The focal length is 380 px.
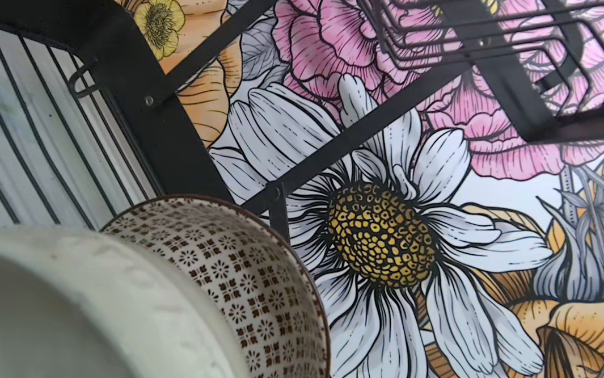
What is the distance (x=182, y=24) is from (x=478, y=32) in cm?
28.2

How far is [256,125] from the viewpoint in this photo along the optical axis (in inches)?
14.38

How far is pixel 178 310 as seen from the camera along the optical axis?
83 millimetres

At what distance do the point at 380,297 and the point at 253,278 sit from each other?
227mm

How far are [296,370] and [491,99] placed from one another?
0.871ft

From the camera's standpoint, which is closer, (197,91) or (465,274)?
(465,274)

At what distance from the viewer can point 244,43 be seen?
1.187 ft

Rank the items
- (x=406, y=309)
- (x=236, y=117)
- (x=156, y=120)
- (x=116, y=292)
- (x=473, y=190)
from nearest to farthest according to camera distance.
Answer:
1. (x=116, y=292)
2. (x=156, y=120)
3. (x=473, y=190)
4. (x=406, y=309)
5. (x=236, y=117)

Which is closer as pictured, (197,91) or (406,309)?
(406,309)

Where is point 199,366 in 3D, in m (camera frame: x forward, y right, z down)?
(0.078, -0.021, 0.034)

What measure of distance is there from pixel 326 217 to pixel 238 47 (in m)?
0.173

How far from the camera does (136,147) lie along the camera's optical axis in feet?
0.865

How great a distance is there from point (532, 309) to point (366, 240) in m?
0.146

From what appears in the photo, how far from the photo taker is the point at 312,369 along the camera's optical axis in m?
0.146

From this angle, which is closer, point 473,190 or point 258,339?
point 258,339

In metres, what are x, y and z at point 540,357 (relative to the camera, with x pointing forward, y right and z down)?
(0.322, 0.201, 0.133)

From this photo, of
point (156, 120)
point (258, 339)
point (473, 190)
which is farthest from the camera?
point (473, 190)

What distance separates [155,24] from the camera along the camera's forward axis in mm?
383

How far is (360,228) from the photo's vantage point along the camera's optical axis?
34.9cm

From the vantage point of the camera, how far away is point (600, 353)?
31.2 centimetres

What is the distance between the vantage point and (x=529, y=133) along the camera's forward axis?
7.87 inches

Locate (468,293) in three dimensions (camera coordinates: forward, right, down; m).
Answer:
(0.332, 0.144, 0.085)

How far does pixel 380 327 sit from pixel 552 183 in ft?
0.604
